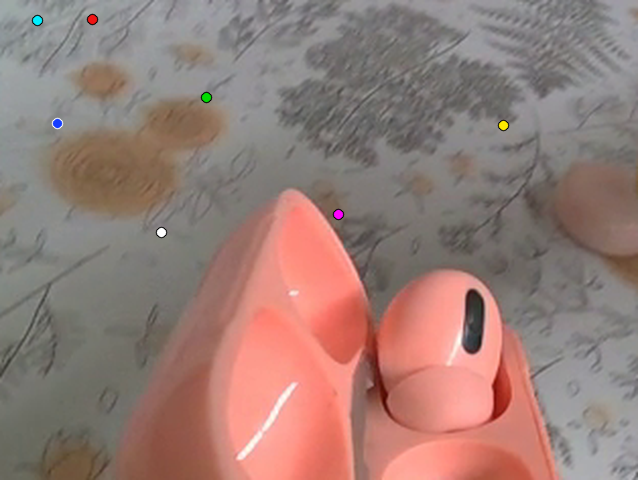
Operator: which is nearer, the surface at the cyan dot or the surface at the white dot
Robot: the surface at the white dot
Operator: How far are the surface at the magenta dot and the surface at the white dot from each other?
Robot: 6.8 cm
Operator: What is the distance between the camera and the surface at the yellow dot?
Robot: 38.8 cm
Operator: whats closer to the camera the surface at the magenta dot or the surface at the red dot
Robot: the surface at the magenta dot
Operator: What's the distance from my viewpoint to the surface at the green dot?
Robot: 34.9 cm
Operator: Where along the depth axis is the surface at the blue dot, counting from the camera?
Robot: 31.7 cm
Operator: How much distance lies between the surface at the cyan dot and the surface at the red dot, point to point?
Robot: 2.3 cm
